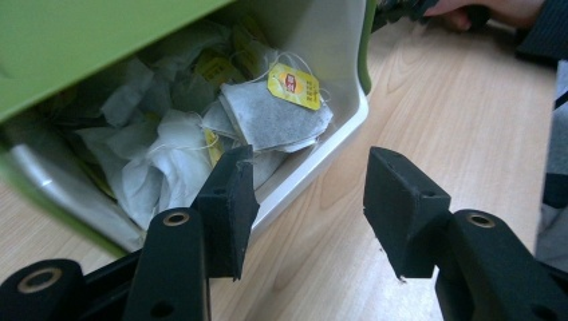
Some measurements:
How long do you think the shiny yellow paper tag at (292, 84) is, in cm? Tell me briefly.
Answer: The longest visible dimension of the shiny yellow paper tag at (292, 84) is 3.0 cm.
